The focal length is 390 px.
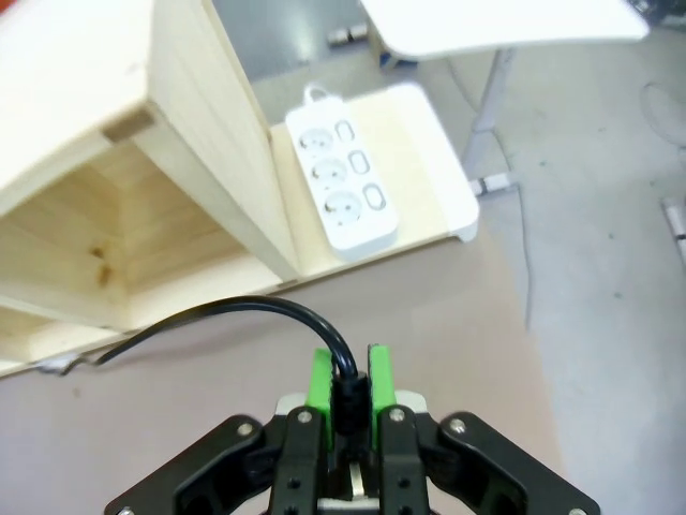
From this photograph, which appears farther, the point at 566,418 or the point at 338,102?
the point at 566,418

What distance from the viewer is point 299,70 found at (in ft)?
5.40

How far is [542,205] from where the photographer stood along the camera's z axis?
4.462 feet

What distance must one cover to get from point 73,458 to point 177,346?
0.849 ft

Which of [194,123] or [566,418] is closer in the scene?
[194,123]

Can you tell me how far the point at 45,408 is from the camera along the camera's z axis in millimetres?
436

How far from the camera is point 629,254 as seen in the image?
4.182 feet

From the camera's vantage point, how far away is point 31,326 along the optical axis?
15.52 inches

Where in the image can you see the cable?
[242,304]

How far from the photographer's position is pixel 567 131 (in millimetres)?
1433

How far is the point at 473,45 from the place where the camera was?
54.3cm

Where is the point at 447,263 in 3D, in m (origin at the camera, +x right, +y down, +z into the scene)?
(0.120, -0.004, 0.435)

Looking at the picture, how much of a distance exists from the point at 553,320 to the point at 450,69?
3.814 feet

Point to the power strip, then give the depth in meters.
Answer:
(341, 186), 0.379 meters

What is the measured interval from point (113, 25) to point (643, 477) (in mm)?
1862

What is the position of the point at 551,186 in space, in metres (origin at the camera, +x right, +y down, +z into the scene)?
(0.830, -0.321, 1.375)

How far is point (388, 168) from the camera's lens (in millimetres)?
418

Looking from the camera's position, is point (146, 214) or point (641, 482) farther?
point (641, 482)

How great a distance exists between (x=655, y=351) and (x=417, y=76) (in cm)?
155.2
